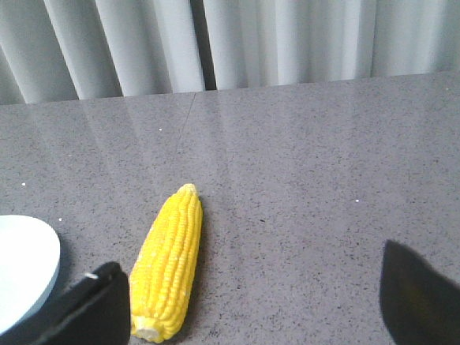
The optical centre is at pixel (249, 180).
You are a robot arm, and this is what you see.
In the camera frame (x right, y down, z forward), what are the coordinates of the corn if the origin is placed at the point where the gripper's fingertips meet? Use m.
(-0.072, 0.043, 0.189)
